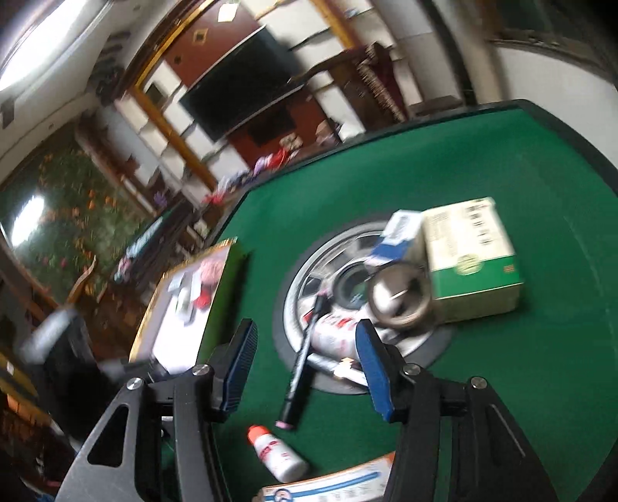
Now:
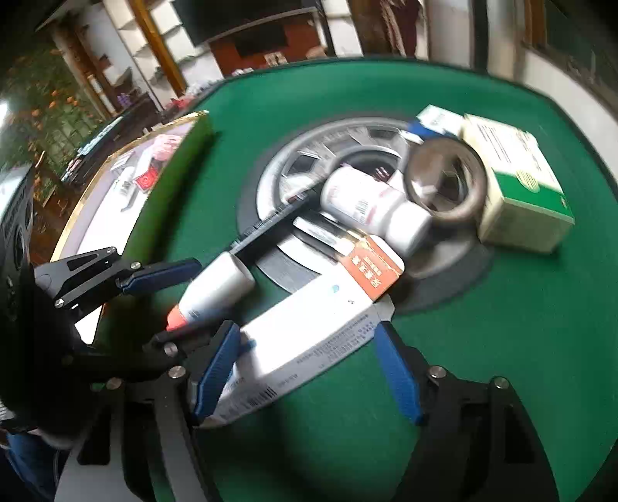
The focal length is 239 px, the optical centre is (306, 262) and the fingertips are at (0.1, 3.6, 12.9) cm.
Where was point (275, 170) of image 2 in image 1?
[294, 294]
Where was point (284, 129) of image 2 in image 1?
[297, 251]
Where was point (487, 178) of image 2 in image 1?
[431, 283]
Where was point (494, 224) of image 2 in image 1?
[442, 315]
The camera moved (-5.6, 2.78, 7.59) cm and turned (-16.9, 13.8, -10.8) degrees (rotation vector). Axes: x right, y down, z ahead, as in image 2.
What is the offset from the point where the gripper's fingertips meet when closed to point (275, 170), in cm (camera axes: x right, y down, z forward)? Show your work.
Same point in image 1: (294, 294)
Lens distortion: too large to triangulate
Depth ≈ 20.9 cm
Right of the camera ≈ -2.8 cm
Down from the camera ≈ -8.5 cm
From the fingertips = (right, down, depth) - fingertips = (-2.8, -8.5, 20.9) - (0.1, 3.6, 12.9) = (-2.9, -12.1, 8.0) cm
Would the fingertips close on that exact spot? no
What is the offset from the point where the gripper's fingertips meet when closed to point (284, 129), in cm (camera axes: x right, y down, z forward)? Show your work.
Same point in image 1: (297, 251)
Lens distortion: too large to triangulate
Depth ≈ 24.9 cm
Right of the camera ≈ -2.6 cm
Down from the camera ≈ -15.6 cm
From the fingertips = (right, down, depth) - fingertips = (-2.6, -15.6, 24.9) - (0.1, 3.6, 12.9) = (-2.7, -19.2, 12.0) cm
Would the fingertips close on that exact spot? no
